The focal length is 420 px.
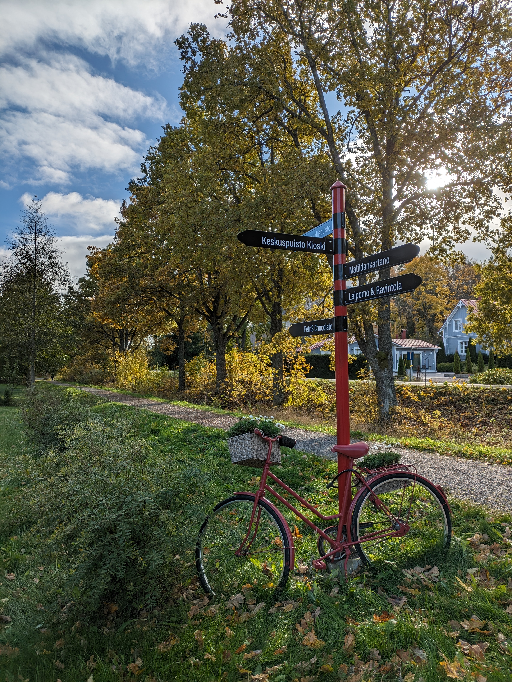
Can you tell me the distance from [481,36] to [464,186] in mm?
3552

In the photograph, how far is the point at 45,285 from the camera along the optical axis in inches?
890

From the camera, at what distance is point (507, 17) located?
9.90 m

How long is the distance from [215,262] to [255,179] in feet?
11.2

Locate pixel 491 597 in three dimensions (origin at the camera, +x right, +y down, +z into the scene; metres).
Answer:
(1.50, 1.64, 2.69)

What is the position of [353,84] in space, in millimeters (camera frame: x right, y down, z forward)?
(2401, -6301, 10344)

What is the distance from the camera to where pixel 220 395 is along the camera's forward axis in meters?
17.2

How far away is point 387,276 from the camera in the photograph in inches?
478

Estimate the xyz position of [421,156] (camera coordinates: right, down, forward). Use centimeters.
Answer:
(412, -458, 1047)

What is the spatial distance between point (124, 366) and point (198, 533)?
2376 centimetres

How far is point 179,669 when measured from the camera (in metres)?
2.22

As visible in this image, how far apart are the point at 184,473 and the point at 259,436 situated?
65 centimetres

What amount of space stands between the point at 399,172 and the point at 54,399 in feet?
33.4

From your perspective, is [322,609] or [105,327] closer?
[322,609]

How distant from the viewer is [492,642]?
2.30 metres

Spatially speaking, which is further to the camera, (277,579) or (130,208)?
(130,208)

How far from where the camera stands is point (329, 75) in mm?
11641

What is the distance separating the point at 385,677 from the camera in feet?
7.16

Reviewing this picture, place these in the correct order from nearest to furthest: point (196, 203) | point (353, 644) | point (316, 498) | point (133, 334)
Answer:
point (353, 644) < point (316, 498) < point (196, 203) < point (133, 334)

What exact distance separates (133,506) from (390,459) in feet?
6.27

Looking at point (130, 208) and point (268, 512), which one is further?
point (130, 208)

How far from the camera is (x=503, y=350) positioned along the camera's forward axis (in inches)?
731

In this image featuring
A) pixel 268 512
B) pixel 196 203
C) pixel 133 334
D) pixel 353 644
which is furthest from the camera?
pixel 133 334
